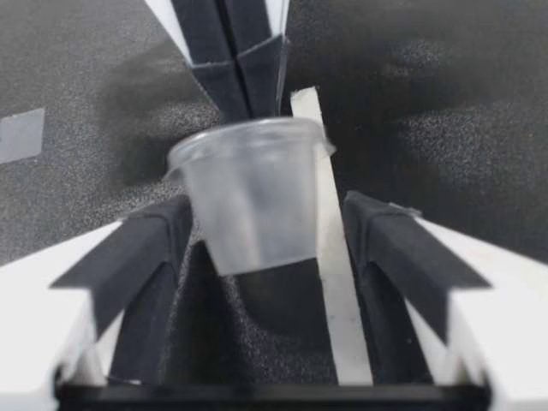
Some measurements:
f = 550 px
<question>Range to the spot at (399, 346)?
Options: 3.9 inches | 1.9 inches</question>
<answer>3.9 inches</answer>
<question>From this vantage point, how far off is the spot at (50, 217)?
Options: 7.0 inches | 27.9 inches | 14.0 inches</question>
<answer>7.0 inches</answer>
<question>Judging by depth only, is the spot at (239, 294) nearer to the viewer than the spot at (302, 98)?
Options: No | Yes</question>
<answer>Yes</answer>
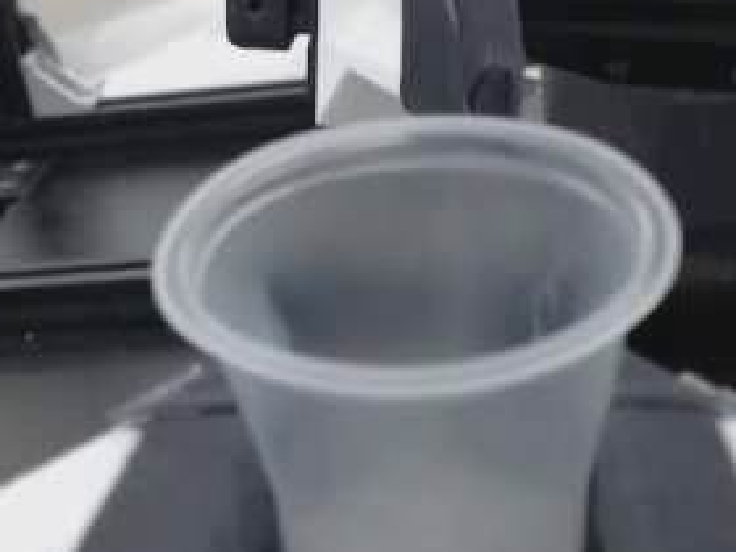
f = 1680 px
<question>Range to the spot at (261, 80)?
Options: 50.4 inches | 79.6 inches | 32.0 inches</question>
<answer>32.0 inches</answer>
<question>From this vantage point, how far off is the spot at (1, 248)?
Options: 27.7 inches | 39.9 inches | 57.4 inches</question>
<answer>27.7 inches</answer>
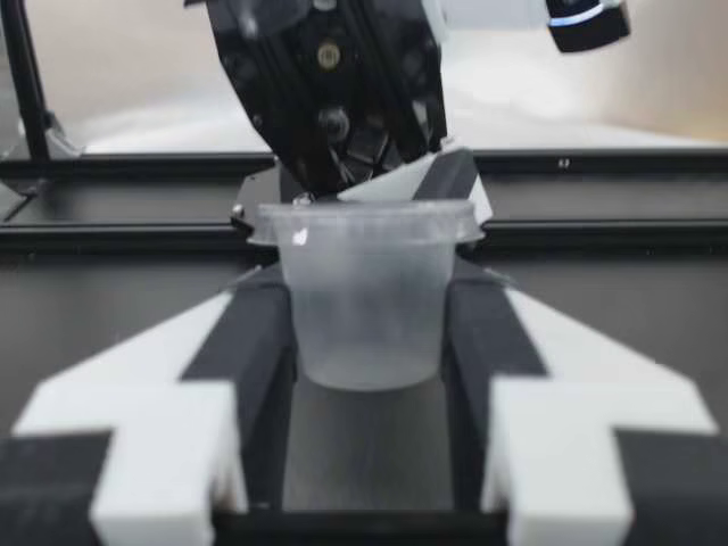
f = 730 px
<question>Range to the spot at (163, 201)?
Options: 50.4 inches | 25.1 inches | 12.5 inches</question>
<answer>25.1 inches</answer>
<question>From this vantage point, how far off is the spot at (727, 283)?
Options: 43.9 inches | 20.3 inches</question>
<answer>20.3 inches</answer>
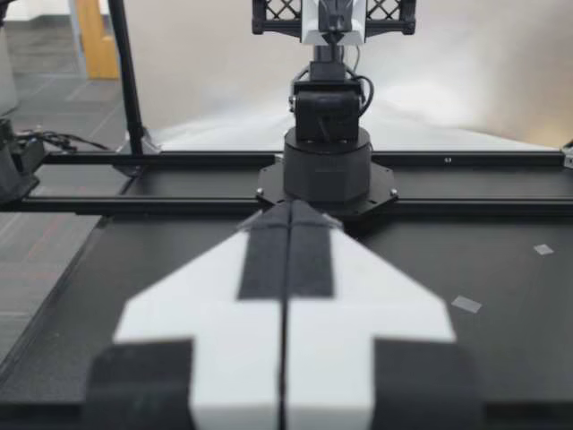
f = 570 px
<question>Range to the spot at (475, 116)?
Options: 44.0 inches | 75.8 inches | 130.8 inches</question>
<answer>44.0 inches</answer>
<question>From this vantage point, how far off is the spot at (508, 22)?
Options: 18.3 inches | 40.2 inches</question>
<answer>40.2 inches</answer>
